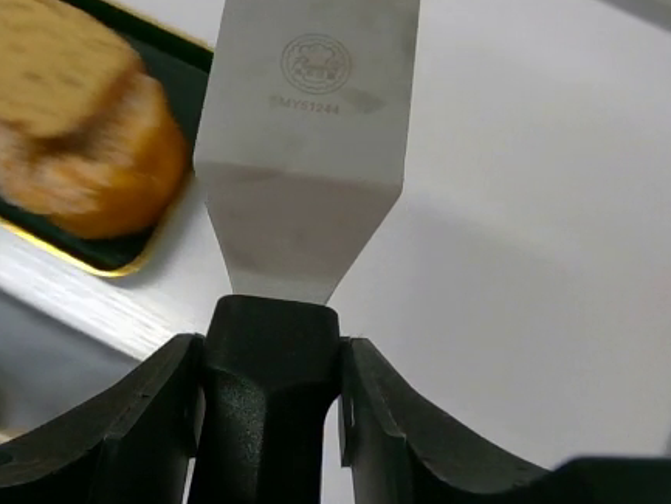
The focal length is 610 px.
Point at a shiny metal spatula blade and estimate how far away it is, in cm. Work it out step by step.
Pixel: (301, 144)
Edges: (207, 91), (408, 122)
Span in pixels = √((408 - 207)² + (122 - 91)²) = 203 px
True span ≈ 6.2 cm
Depth = focal length × true span / span in pixels = 610 × 6.2 / 203 = 18.6 cm
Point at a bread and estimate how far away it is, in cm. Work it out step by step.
Pixel: (31, 65)
Edges: (15, 133), (59, 2)
Span in pixels = √((59 - 15)² + (133 - 2)²) = 138 px
True span ≈ 7.9 cm
Depth = focal length × true span / span in pixels = 610 × 7.9 / 138 = 34.9 cm
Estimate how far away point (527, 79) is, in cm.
45.3
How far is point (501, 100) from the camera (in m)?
0.449
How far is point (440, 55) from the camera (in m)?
0.458
